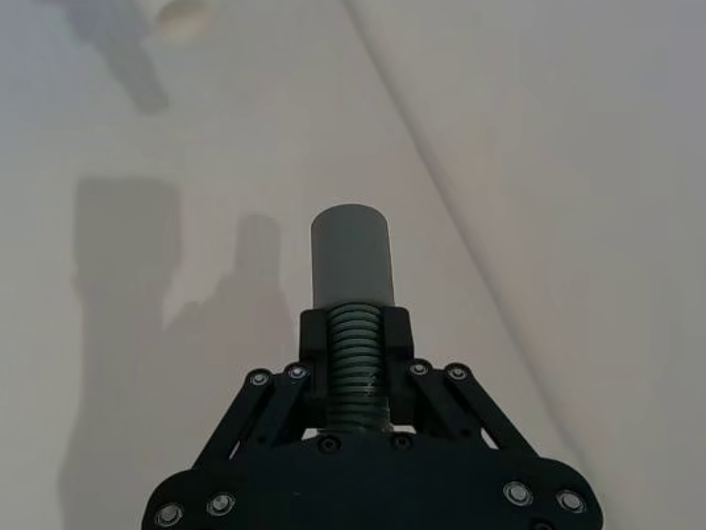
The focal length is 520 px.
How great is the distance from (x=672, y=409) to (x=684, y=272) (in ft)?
0.304

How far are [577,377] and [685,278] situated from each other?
10.4 cm

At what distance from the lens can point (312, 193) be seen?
1.173 feet

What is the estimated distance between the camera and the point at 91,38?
298mm

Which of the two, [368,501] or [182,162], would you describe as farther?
[182,162]

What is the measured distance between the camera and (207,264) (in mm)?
302

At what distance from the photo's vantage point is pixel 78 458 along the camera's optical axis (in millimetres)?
248

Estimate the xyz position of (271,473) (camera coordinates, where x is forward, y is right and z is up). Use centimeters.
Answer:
(11.0, -1.7, -4.4)

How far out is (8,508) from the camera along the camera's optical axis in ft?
0.753

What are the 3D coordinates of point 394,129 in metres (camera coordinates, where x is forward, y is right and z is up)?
(0.413, 0.033, 0.108)

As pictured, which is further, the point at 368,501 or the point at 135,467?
the point at 135,467

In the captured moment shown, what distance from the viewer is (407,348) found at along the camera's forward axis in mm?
162

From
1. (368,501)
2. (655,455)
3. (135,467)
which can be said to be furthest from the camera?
(655,455)

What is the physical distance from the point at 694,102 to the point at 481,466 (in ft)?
1.027

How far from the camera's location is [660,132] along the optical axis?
339mm

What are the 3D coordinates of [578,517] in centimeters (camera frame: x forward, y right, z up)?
(10.2, 4.4, -4.9)

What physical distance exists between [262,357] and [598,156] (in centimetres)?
27.2

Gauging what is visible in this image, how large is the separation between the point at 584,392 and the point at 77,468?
0.341 meters

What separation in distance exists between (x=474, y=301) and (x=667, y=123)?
0.574 feet

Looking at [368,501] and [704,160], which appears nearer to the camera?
[368,501]

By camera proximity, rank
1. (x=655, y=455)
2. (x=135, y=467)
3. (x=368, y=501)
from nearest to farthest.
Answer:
(x=368, y=501)
(x=135, y=467)
(x=655, y=455)

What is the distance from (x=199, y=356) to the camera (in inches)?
11.21

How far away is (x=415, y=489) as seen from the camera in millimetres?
103
